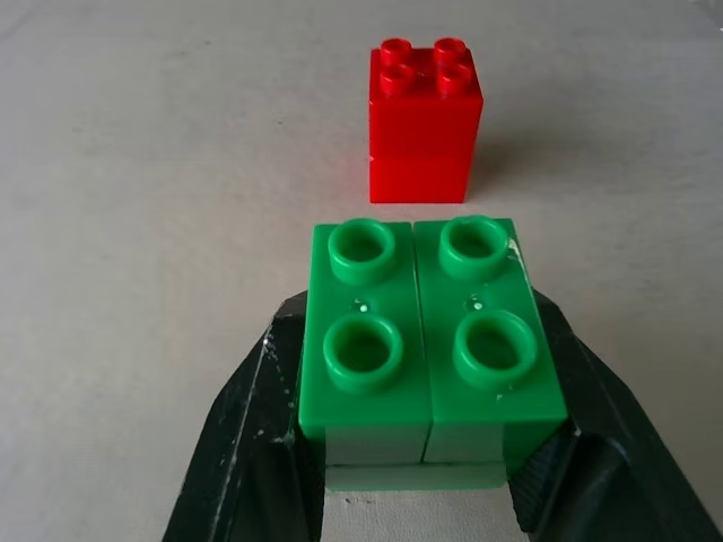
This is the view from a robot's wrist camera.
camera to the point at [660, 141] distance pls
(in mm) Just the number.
161
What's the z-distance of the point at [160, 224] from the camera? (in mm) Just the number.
148
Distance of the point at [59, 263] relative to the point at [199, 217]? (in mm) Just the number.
45
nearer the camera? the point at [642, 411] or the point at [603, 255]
point at [642, 411]
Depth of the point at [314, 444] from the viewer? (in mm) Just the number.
63
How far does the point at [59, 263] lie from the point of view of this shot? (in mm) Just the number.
140
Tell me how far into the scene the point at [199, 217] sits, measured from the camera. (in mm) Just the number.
149
